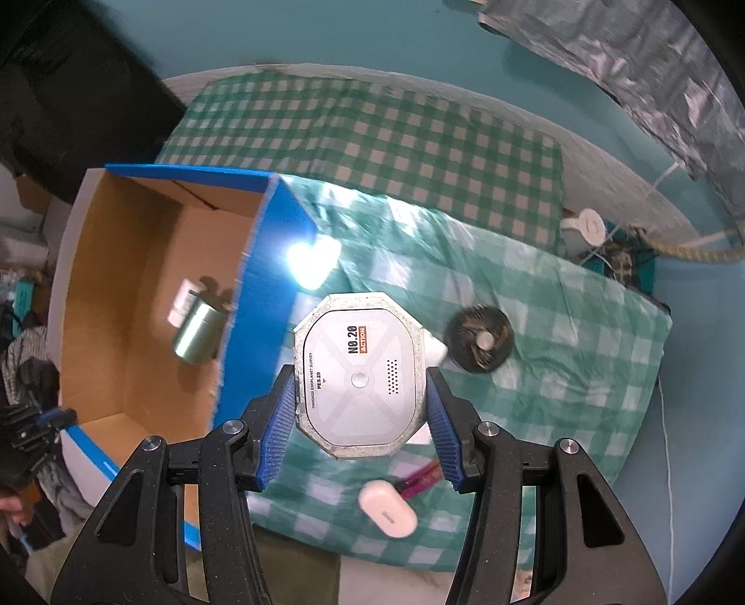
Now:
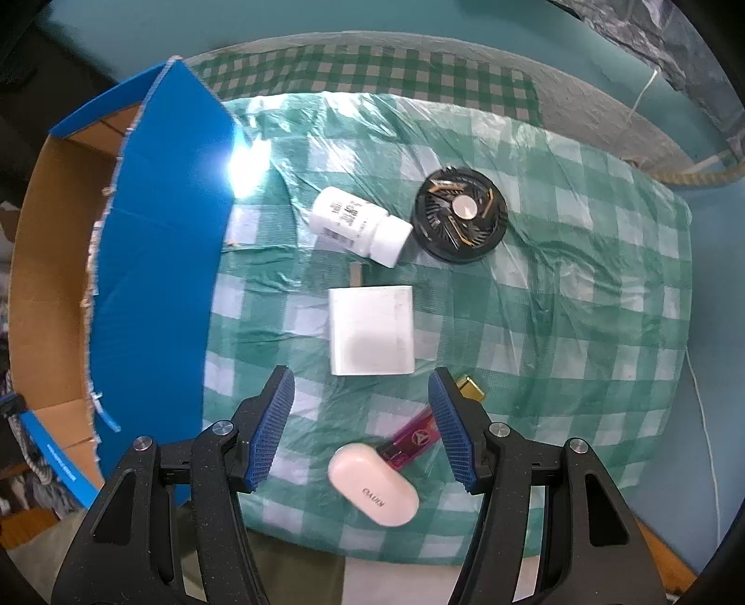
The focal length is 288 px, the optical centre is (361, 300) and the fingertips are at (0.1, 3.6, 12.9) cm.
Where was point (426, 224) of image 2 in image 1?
[455, 343]
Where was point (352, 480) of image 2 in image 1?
[375, 505]
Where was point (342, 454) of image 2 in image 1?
[369, 487]
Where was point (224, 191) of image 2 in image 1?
[294, 279]
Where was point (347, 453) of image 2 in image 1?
[373, 487]
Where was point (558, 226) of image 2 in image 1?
[549, 345]
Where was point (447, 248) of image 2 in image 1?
[467, 363]
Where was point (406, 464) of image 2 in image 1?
[412, 496]
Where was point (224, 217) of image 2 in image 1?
[295, 305]
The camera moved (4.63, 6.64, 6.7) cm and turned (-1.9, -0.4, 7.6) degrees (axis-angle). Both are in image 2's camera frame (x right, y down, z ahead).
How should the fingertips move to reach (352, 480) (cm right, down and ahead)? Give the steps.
Match in image 1: (375, 505)
Lens distortion: too large to triangulate
Depth ≈ 15.9 cm
Right of the camera ≈ -0.6 cm
Down from the camera ≈ 11.5 cm
From the fingertips = (right, down, depth) - fingertips = (-0.6, 11.5, 15.9) - (0.1, 3.6, 12.9) = (-0.7, 7.9, 3.0) cm
Between the fingers? no
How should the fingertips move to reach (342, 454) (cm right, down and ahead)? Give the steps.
Match in image 1: (369, 487)
Lens distortion: too large to triangulate
Depth ≈ 16.8 cm
Right of the camera ≈ -1.2 cm
Down from the camera ≈ 10.1 cm
From the fingertips = (right, down, depth) - fingertips = (-1.2, 10.1, 16.8) - (0.1, 3.6, 12.9) = (-1.3, 6.5, 3.9) cm
Between the fingers? no
